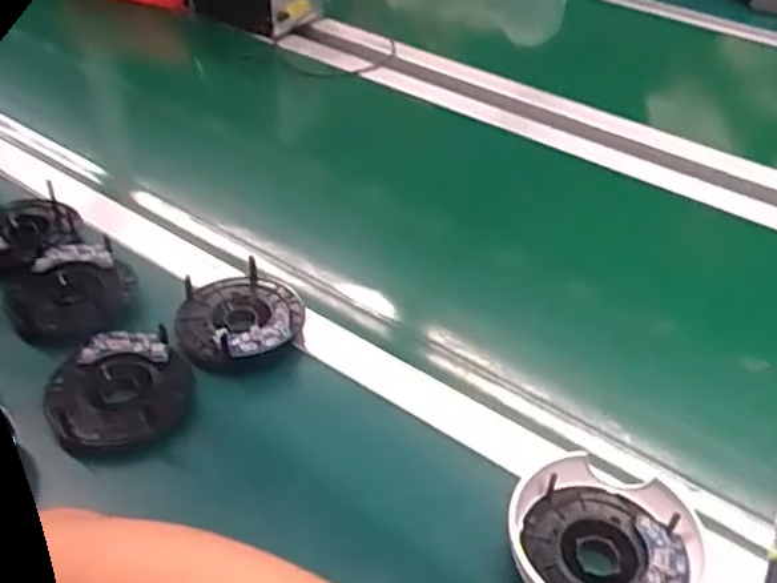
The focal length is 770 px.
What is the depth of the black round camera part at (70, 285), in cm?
63.8
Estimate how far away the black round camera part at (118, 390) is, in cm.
56.3
